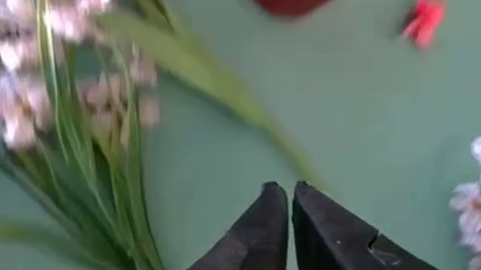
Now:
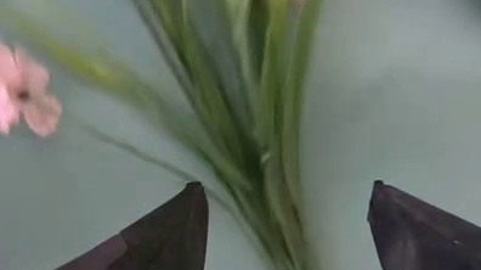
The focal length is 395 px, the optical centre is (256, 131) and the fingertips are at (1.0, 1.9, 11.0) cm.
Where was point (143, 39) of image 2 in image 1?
[26, 200]
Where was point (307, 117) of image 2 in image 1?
[154, 215]
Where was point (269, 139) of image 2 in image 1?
[129, 241]
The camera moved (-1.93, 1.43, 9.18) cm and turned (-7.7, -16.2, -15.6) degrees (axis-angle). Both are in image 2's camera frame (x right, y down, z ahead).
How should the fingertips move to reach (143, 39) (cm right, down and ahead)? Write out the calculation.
Match in image 1: (26, 200)
Lens distortion: small
Corrected for the turn = (26, 200) rotated by (7.7, 16.2, 15.6) degrees = (155, 99)
Disparity in y = 99 - 39 = 60 px
Pixels from centre = 99 - 131 = -32 px
Depth = (focal length * move down - pixels from centre * move ahead) / disparity = (395 * 1.43 - (-32) * 9.18) / 60 = (564.85 - (-293.76)) / 60 = 858.61 / 60 = 14.3 cm
Right of the camera = (x - centre x) * depth / focal length = (143 - 256) * 14.3 / 395 = -4.1 cm
Down from the camera = (y - centre y) * depth / focal length = (39 - 131) * 14.3 / 395 = -3.3 cm
From the fingertips = (right, down, depth) - fingertips = (-4.1, -3.3, 14.3) - (1.0, 1.9, 11.0) = (-5.1, -5.2, 3.3) cm
If I closed now, would that point be between the fingertips? no
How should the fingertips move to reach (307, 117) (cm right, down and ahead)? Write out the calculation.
Match in image 1: (154, 215)
Lens distortion: small
Corrected for the turn = (154, 215) rotated by (7.7, 16.2, 15.6) degrees = (257, 145)
Disparity in x = 257 - 307 = -50 px
Pixels from centre = 257 - 256 = 1 px
Depth = (focal length * move right - pixels from centre * move ahead) / disparity = (395 * (-1.93) - 1 * 9.18) / (-50) = (-762.35 - 9.18) / (-50) = -771.53 / (-50) = 15.4 cm
Right of the camera = (x - centre x) * depth / focal length = (307 - 256) * 15.4 / 395 = 2.0 cm
Down from the camera = (y - centre y) * depth / focal length = (117 - 131) * 15.4 / 395 = -0.5 cm
From the fingertips = (right, down, depth) - fingertips = (2.0, -0.5, 15.4) - (1.0, 1.9, 11.0) = (1.0, -2.4, 4.4) cm
If I closed now, would that point be between the fingertips? no
